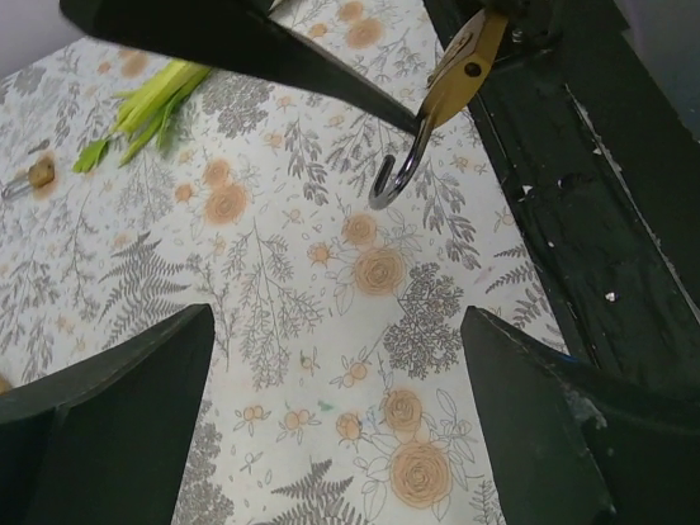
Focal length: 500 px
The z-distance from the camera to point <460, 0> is 0.469 m.
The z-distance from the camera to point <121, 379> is 0.088 m.
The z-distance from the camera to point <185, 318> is 0.128 m.
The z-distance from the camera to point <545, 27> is 0.420 m.
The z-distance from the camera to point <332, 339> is 0.377 m.
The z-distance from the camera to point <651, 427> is 0.062 m.
